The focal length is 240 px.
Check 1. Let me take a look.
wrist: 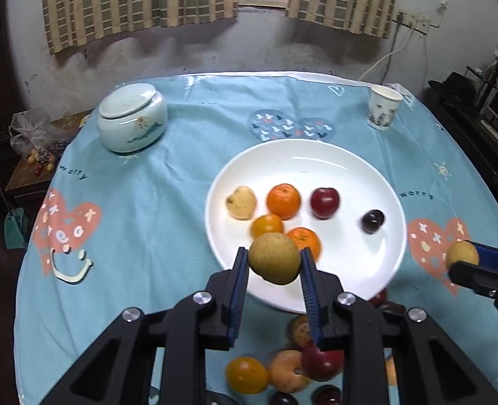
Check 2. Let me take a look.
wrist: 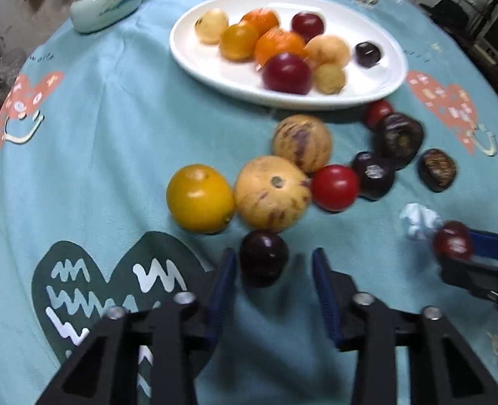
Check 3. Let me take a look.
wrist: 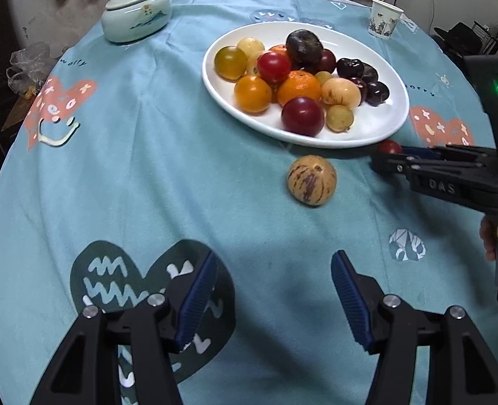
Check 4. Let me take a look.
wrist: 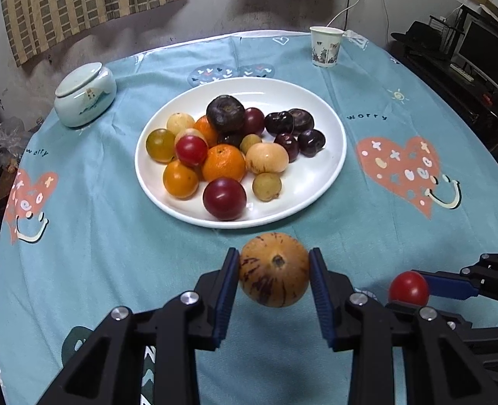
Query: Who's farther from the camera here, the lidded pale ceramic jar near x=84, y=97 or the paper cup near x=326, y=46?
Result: The paper cup.
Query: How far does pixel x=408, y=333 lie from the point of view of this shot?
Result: 5.8 centimetres.
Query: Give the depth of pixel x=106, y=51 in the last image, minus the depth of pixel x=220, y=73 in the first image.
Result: 23.9 centimetres.
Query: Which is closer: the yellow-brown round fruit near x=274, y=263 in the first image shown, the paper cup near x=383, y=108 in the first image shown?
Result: The yellow-brown round fruit.
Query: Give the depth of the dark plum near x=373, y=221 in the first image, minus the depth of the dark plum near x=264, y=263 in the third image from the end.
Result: 14.7 centimetres.
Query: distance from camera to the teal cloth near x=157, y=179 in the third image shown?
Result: 20.1 centimetres.
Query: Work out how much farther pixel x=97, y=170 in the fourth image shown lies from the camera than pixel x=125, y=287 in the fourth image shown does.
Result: 8.3 centimetres.
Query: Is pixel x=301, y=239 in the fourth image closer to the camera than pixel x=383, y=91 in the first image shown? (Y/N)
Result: Y.
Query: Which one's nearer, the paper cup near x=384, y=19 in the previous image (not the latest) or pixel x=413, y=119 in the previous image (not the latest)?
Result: Pixel x=413, y=119 in the previous image (not the latest).
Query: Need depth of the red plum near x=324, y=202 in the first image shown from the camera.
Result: 27.7 centimetres.
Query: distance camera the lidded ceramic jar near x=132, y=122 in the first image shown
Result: 32.9 centimetres.
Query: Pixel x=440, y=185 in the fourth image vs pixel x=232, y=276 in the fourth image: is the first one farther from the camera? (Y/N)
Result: Y.
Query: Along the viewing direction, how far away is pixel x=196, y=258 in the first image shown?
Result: 27.0 centimetres.
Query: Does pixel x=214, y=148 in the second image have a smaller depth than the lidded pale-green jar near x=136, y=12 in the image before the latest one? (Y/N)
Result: Y.
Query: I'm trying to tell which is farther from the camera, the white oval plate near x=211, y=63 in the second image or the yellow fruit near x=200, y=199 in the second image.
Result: The white oval plate.
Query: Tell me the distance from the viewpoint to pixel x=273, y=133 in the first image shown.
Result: 40.4 centimetres.
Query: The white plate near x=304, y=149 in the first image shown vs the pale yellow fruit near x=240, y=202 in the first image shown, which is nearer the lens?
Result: The pale yellow fruit.
